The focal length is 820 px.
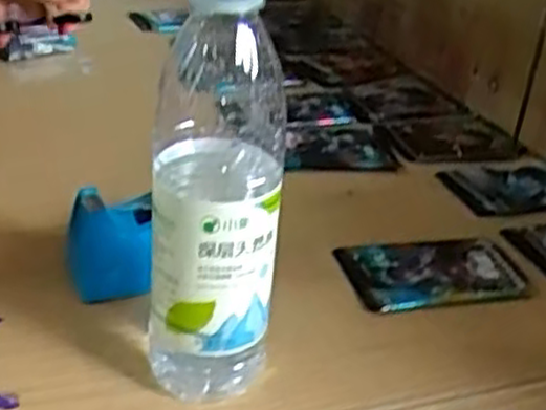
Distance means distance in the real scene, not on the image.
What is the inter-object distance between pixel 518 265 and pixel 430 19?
423 mm

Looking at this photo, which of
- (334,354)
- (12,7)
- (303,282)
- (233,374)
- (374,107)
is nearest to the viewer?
(233,374)

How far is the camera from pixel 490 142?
773mm

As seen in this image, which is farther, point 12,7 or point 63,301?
point 12,7

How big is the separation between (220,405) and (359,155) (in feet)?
1.076

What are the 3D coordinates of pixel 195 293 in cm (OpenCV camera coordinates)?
(-3.7, 4.2, 39.5)

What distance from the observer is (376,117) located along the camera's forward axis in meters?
0.804

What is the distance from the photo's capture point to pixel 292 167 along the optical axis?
68.8cm

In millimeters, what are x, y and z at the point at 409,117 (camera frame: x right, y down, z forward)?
(135, -86, 814)

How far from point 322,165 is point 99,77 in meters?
0.342

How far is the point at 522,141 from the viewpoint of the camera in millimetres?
777

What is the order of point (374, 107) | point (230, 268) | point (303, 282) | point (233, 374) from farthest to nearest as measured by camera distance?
point (374, 107)
point (303, 282)
point (233, 374)
point (230, 268)

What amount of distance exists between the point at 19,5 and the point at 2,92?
14.8 centimetres

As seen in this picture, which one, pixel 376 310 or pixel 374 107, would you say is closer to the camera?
pixel 376 310

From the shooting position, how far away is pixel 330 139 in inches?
29.02

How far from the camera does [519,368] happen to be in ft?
1.601

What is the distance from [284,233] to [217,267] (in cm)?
18.1

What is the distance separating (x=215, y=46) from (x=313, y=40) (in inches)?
27.03

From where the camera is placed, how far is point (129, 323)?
500mm

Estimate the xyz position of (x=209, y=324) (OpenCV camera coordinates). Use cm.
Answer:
(-3.1, 5.9, 40.5)

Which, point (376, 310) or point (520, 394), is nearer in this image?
point (520, 394)

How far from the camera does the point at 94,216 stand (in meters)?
0.506

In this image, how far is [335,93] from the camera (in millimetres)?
841
